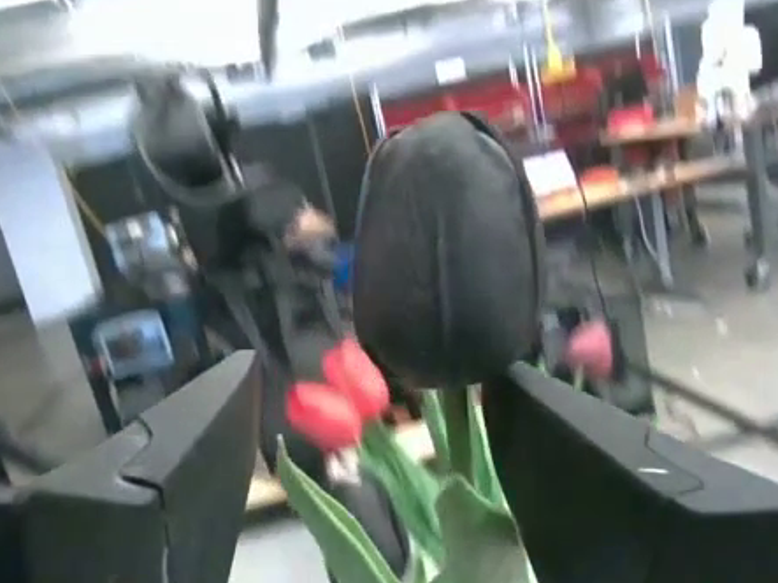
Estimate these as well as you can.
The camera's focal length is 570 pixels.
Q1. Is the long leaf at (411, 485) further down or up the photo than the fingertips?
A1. down

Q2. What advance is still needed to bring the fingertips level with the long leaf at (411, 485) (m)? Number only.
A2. 0.181

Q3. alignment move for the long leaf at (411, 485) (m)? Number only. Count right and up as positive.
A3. (0.044, -0.185)

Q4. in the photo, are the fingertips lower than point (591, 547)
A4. no

